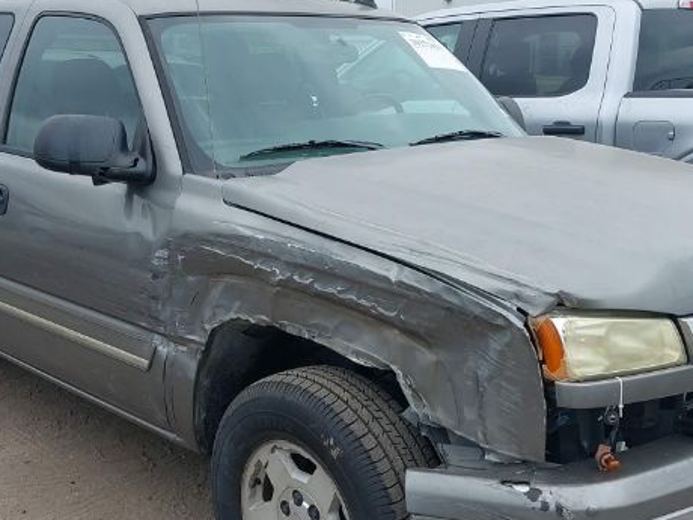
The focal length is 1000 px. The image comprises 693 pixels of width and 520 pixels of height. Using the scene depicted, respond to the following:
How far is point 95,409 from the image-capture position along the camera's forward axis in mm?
4808

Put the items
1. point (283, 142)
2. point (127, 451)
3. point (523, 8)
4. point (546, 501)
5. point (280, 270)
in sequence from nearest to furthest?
point (546, 501)
point (280, 270)
point (283, 142)
point (127, 451)
point (523, 8)

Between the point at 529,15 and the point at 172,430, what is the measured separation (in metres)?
4.43

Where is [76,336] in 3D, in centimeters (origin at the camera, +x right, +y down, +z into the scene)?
(-97, 27, 354)

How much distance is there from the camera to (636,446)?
93.6 inches

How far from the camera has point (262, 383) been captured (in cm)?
281

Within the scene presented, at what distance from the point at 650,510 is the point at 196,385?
1434 millimetres

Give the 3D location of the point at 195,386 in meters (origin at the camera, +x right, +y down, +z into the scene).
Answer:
(-0.47, 0.39, 3.09)

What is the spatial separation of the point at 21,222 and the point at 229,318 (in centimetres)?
120

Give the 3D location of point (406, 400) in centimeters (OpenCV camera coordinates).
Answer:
(16, 37, 266)

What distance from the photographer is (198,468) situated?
4200 millimetres

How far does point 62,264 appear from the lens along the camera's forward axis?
352 cm

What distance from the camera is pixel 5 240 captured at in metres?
3.79

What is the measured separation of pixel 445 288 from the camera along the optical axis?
234cm

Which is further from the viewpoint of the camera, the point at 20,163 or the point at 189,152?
the point at 20,163

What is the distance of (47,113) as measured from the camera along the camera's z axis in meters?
3.81

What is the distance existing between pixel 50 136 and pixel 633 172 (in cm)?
185

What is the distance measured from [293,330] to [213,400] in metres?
0.55

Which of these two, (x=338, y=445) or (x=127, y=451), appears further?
(x=127, y=451)

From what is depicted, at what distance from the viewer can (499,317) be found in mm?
2243

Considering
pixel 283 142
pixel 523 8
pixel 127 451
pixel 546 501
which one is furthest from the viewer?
pixel 523 8

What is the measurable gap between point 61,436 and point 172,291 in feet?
5.71

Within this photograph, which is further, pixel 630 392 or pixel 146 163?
pixel 146 163
